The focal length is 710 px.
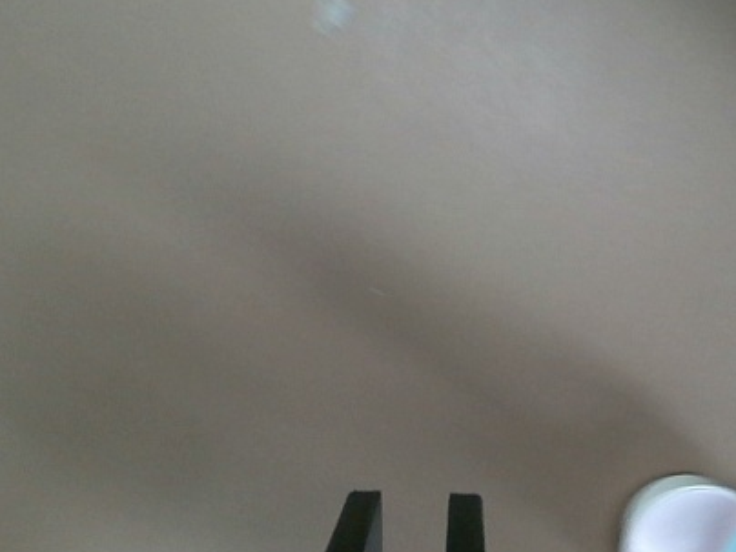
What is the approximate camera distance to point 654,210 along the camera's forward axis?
54.4 cm

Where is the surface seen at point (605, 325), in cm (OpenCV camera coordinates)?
(19.9, 4.1, 57.1)

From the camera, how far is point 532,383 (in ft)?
1.94

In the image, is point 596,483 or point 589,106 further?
point 596,483

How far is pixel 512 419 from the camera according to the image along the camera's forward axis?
0.60 m

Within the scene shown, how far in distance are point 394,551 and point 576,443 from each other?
19.3 cm

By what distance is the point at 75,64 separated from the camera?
1.916 ft

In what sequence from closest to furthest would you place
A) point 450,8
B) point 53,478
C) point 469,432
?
point 450,8
point 469,432
point 53,478

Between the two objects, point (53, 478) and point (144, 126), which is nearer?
point (144, 126)

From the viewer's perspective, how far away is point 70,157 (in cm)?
60.2

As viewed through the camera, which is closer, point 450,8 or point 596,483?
point 450,8

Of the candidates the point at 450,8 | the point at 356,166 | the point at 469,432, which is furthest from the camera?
the point at 469,432

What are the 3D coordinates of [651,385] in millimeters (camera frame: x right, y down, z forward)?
(241, 93, 577)

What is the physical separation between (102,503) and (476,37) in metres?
0.52

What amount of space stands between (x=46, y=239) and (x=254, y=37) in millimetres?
243

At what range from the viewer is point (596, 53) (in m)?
0.53

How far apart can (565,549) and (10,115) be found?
0.60 meters

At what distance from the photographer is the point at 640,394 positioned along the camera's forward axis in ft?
1.90

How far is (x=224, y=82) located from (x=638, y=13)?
1.067 feet

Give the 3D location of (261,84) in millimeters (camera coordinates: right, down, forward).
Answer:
(-82, -150, 566)

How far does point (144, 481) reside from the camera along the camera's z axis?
2.170 ft

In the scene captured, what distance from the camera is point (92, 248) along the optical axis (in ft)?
2.02

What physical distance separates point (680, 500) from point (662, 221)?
23.4 centimetres
